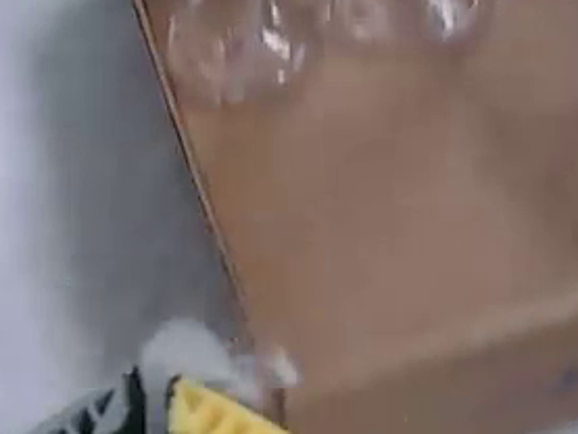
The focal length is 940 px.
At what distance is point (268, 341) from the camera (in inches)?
7.59

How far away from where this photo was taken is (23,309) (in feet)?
0.65

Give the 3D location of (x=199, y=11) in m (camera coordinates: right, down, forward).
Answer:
(-0.022, -0.050, 0.226)

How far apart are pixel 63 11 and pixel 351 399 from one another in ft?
0.47

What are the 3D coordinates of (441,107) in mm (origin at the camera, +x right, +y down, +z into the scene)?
(35, -25, 221)

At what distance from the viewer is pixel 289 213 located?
20.8 centimetres

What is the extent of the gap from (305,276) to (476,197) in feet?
0.14

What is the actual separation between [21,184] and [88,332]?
42 mm

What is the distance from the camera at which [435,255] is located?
203 millimetres

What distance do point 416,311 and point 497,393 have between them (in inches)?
1.60

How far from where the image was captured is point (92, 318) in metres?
0.20

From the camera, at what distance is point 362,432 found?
0.505ft

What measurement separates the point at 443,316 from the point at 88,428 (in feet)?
0.32

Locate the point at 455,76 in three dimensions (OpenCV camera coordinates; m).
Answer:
(0.039, -0.033, 0.225)

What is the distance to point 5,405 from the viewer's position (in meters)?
0.19

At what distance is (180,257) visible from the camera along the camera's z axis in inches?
7.97

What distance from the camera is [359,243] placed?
8.06 inches
